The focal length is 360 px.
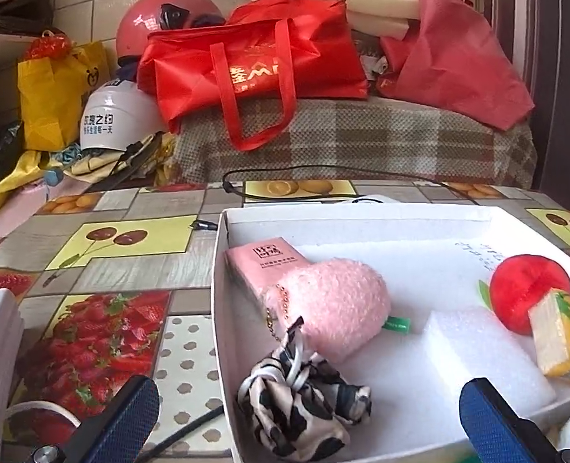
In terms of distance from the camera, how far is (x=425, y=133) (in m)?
0.629

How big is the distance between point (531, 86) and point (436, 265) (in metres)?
0.672

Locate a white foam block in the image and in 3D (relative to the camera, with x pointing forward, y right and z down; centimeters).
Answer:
[485,350], at (18.1, 11.8, 6.8)

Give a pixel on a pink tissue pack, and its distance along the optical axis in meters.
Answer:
(264, 265), 0.251 meters

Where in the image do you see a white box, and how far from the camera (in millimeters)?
(355, 212), 341 millimeters

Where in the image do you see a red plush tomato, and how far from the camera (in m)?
(529,283), 0.209 m

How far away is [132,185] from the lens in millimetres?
671

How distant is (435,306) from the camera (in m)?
0.255

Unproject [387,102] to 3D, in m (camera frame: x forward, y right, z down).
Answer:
(0.667, 0.196, -0.261)

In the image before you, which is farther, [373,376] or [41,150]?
[41,150]

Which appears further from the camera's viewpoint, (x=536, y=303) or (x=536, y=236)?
(x=536, y=236)

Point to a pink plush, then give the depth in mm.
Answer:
(337, 303), 195 mm

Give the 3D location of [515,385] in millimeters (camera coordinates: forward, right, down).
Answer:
(156, 126, 80)

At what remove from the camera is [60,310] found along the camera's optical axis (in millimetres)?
256

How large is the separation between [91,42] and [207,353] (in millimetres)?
982

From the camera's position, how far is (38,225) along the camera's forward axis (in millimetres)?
417

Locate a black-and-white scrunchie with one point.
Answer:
[299,409]

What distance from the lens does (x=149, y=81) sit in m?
0.622

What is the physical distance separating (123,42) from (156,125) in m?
0.210

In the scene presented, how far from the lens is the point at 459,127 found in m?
0.611

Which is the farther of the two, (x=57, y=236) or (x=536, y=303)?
(x=57, y=236)

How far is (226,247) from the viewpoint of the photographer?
30.6 centimetres

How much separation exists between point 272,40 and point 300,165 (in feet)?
0.778
